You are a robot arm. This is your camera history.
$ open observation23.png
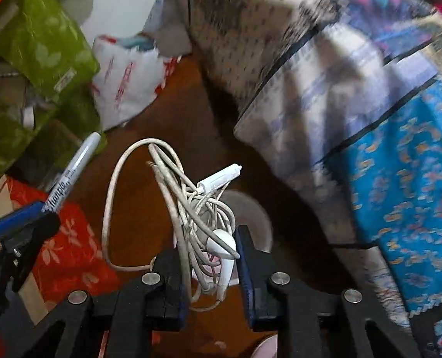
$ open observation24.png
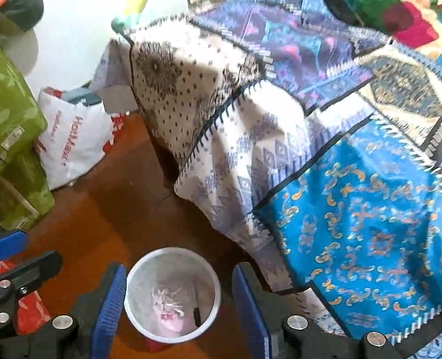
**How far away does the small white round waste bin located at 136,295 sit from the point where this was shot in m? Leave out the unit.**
0.501

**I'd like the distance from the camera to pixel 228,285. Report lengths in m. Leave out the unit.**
0.654

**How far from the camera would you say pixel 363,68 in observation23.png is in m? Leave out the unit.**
0.182

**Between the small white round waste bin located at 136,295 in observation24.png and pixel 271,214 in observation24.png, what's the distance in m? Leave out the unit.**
0.354

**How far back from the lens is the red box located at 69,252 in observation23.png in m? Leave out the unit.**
0.482

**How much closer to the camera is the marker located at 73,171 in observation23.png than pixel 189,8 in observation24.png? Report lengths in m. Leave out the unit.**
0.912

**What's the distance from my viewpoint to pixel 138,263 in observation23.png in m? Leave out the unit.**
0.624

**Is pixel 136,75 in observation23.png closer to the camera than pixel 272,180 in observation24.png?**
no

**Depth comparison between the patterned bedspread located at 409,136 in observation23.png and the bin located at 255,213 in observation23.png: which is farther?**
bin

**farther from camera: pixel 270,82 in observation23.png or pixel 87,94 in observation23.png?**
pixel 87,94 in observation23.png

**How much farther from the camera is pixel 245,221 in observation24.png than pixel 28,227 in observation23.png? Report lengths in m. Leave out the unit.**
0.236

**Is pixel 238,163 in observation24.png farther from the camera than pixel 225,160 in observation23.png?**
no

